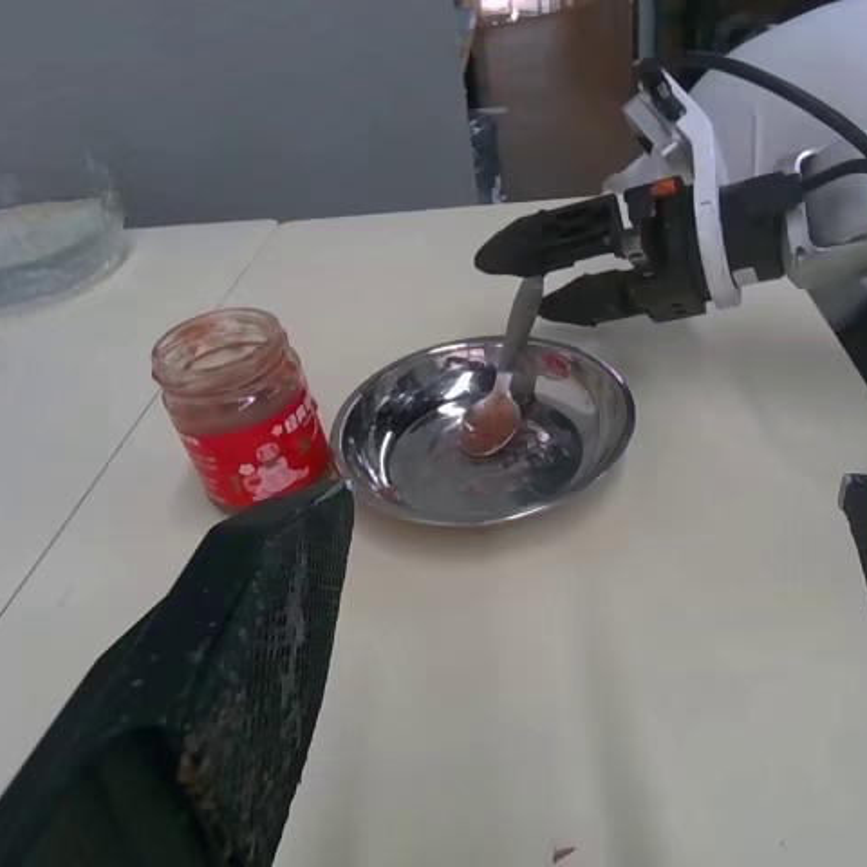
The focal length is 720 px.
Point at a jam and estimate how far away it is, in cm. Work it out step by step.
Pixel: (237, 409)
Edges: (177, 429), (306, 379)
Apparent size = √((306 - 177)² + (429 - 379)²) = 138 px
True size ≈ 5.6 cm
Depth = focal length · true size / apparent size = 720 · 5.6 / 138 = 29.2 cm
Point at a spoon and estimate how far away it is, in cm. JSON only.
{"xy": [501, 387], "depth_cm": 35.6}
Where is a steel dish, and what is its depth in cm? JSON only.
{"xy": [587, 432], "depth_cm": 33.6}
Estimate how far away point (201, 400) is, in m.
0.28
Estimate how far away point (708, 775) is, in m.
0.21
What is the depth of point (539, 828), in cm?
20.6
